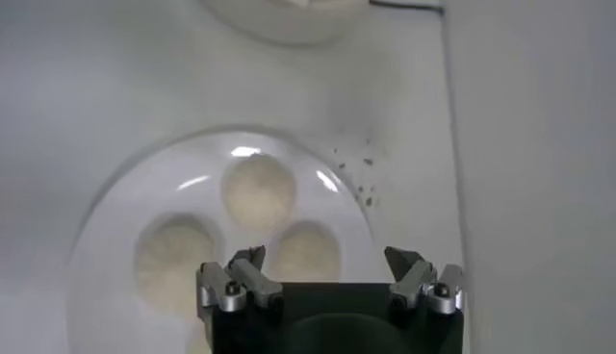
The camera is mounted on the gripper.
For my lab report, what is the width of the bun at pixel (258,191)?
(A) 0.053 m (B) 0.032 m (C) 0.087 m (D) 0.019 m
C
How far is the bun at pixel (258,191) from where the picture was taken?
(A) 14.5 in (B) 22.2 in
A
